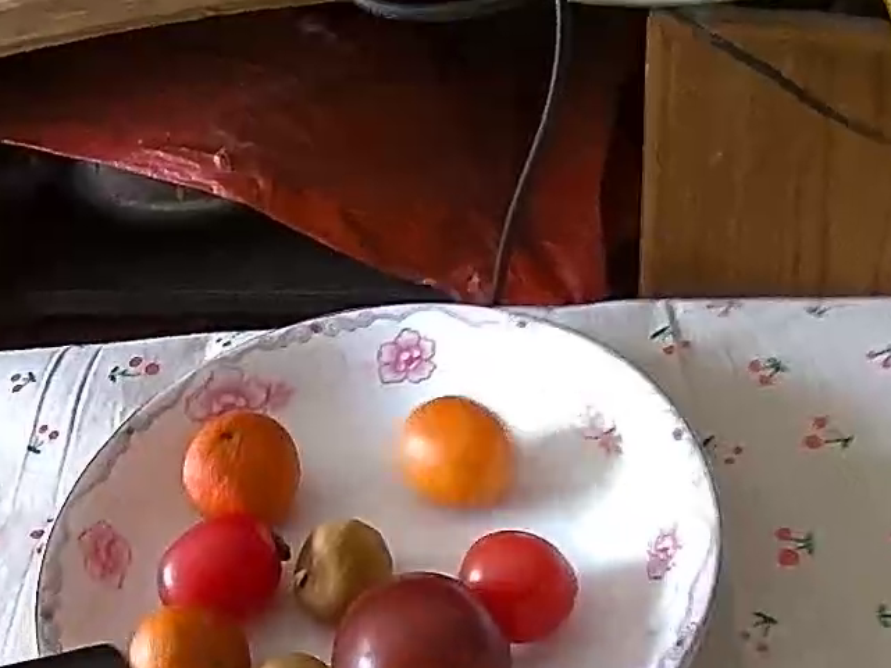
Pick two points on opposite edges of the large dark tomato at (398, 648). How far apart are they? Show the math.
Physical size ≈ 4.1 cm
Edges: (332, 644), (510, 657)
Apparent size = √((510 − 332)² + (657 − 644)²) = 178 px
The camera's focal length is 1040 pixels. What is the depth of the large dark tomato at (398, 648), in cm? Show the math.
Distance from the camera = focal length × physical size / apparent size = 1040 × 4.1 / 178 = 24.0 cm
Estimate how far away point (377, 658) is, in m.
0.23
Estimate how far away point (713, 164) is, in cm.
33.9
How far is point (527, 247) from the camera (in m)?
0.47
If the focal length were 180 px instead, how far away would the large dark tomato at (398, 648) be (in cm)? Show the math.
Distance from the camera = focal length × physical size / apparent size = 180 × 4.1 / 178 = 4.1 cm
